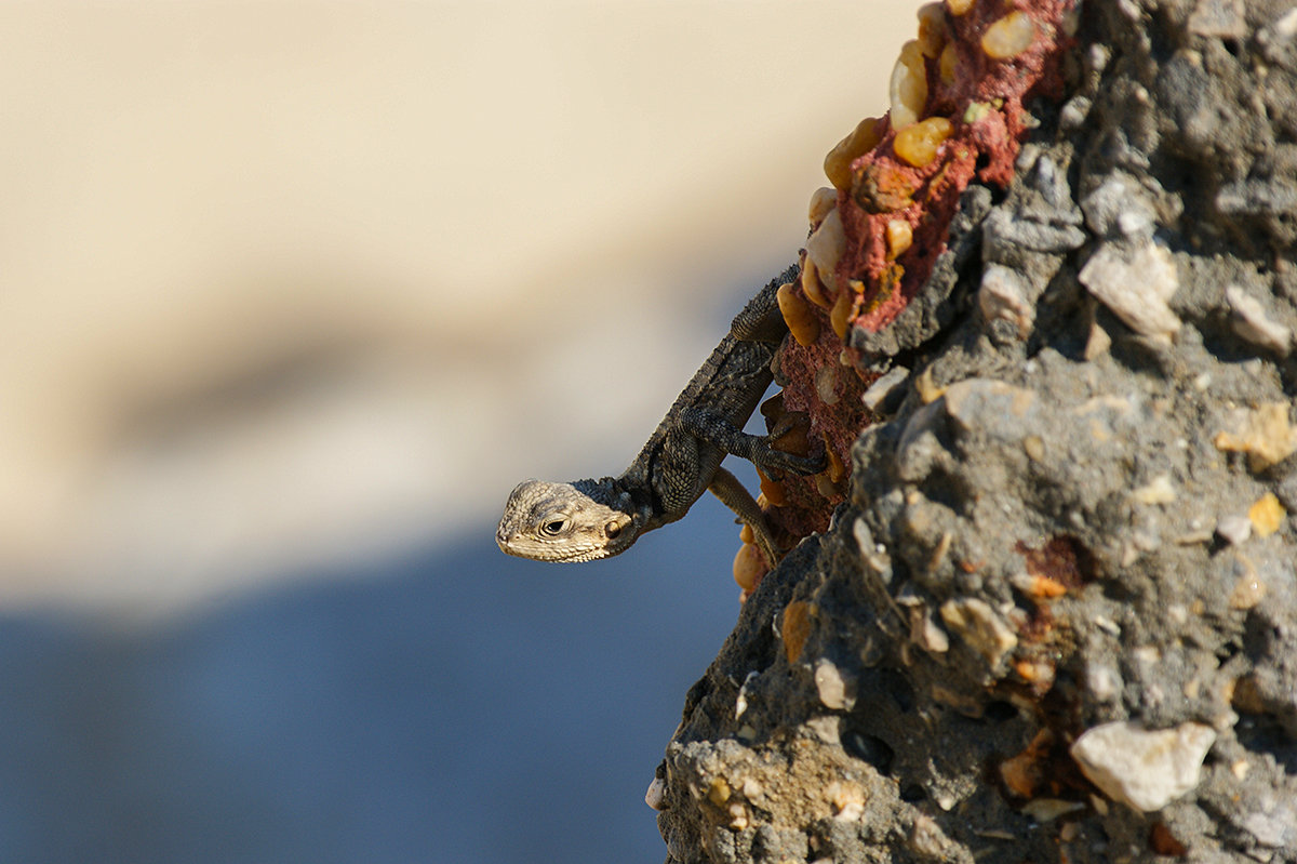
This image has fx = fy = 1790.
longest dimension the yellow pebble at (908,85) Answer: 1.7 centimeters
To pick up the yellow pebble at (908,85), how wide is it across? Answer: 0.7 centimeters
